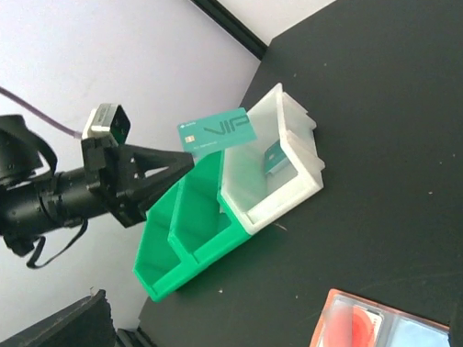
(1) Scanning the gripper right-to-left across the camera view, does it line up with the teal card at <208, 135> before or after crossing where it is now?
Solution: After
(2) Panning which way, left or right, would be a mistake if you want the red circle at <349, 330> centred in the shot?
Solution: Left
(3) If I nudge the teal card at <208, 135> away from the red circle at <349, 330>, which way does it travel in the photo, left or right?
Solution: Left
